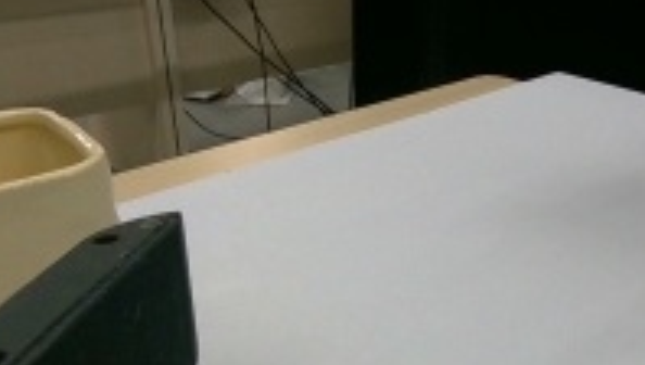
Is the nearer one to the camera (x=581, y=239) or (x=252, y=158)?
(x=581, y=239)

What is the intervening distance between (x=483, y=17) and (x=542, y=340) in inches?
50.21

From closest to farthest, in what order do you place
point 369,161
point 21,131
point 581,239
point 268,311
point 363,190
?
point 21,131, point 268,311, point 581,239, point 363,190, point 369,161

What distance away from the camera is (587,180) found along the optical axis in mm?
485

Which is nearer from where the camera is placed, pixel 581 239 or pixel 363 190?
pixel 581 239

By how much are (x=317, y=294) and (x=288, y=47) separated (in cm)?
155.7

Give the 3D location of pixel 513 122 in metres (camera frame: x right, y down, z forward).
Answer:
(0.168, -0.053, 0.607)

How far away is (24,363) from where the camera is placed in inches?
2.63

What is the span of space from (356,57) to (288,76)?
1.102 feet

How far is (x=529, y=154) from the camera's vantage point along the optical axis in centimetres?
53.7

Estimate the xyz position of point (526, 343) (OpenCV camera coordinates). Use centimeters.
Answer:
(9.5, 7.5, 31.9)

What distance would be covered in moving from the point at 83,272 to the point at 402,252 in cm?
32.9

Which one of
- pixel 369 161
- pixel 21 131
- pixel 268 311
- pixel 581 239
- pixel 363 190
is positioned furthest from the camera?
pixel 369 161

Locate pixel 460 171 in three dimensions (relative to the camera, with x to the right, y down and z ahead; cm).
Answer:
(10.2, -0.8, 51.0)

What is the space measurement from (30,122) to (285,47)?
5.202 feet

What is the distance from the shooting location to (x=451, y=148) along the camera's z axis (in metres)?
0.55

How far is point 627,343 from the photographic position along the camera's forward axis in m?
0.31

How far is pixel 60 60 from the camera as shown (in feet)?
5.22

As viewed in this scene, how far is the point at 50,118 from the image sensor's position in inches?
11.82

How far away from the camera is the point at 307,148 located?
56.0 centimetres

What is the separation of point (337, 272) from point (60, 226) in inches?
6.73

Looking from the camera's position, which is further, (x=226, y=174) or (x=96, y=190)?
(x=226, y=174)

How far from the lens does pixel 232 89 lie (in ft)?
6.03
